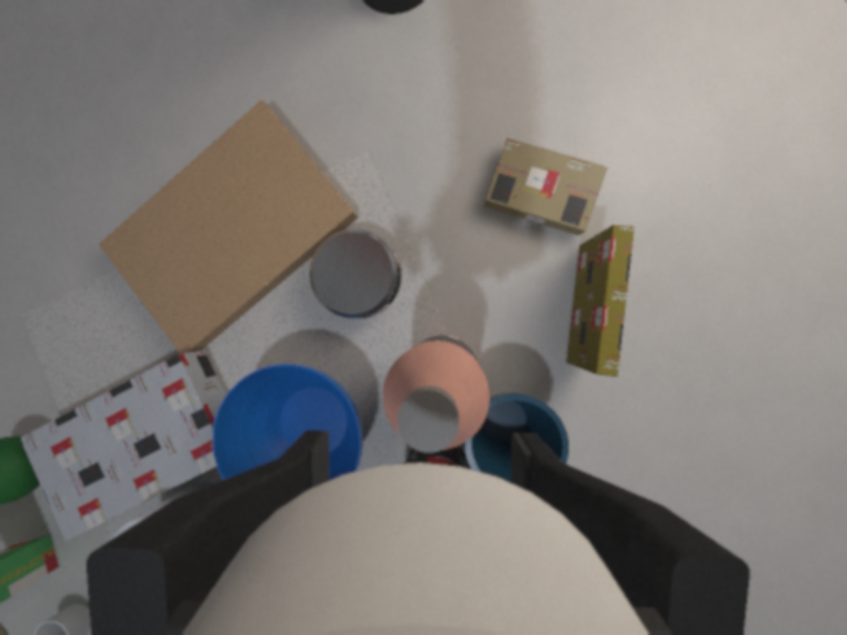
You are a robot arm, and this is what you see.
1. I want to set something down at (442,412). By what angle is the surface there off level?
0 deg
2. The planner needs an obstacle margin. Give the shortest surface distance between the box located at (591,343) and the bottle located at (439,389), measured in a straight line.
8.6 centimeters
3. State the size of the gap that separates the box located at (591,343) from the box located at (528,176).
0.9 centimeters
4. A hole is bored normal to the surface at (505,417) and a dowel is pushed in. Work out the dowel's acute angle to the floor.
90 deg
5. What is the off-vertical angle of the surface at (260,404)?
32 deg
